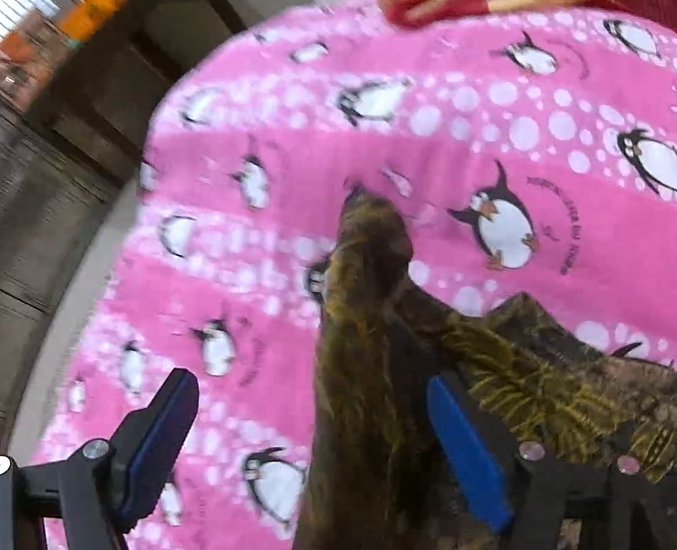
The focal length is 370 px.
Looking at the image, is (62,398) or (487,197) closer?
(487,197)

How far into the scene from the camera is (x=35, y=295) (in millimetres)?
1597

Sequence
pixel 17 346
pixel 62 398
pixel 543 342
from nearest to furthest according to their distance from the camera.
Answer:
pixel 543 342 < pixel 62 398 < pixel 17 346

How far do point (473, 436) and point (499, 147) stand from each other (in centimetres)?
16.7

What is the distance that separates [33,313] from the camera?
5.223 feet

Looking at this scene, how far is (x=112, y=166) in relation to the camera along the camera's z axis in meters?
1.718

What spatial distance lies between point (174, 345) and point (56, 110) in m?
1.287

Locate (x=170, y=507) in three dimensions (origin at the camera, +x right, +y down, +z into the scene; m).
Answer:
(-0.132, 0.190, 0.233)

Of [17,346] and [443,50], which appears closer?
[443,50]

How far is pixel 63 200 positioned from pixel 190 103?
1.961m

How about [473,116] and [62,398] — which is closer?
[473,116]

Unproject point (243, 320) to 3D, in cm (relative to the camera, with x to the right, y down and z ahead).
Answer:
(-6.9, 3.3, 26.2)

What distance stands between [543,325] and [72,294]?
2243 mm

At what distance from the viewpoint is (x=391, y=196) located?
0.706 feet

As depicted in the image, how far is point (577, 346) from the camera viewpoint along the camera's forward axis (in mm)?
151

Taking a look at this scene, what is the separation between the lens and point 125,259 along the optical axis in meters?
0.367

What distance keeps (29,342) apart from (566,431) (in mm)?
2417

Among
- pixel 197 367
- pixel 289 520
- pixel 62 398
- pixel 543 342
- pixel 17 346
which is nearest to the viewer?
pixel 543 342

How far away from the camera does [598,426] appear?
5.13 inches

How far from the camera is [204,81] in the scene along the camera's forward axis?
33.3 centimetres

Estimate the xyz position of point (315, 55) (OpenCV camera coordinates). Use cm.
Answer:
(-1.6, -19.2, 28.2)

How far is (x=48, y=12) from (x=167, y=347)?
2192mm

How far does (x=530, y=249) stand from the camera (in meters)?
0.173
